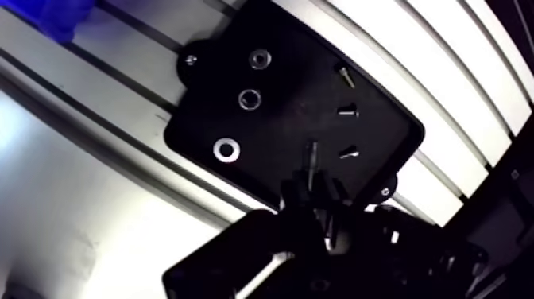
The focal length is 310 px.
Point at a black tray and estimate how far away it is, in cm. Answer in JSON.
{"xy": [304, 89], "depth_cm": 25.3}
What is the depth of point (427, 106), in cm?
26.1
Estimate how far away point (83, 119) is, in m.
0.269
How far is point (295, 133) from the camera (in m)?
0.269
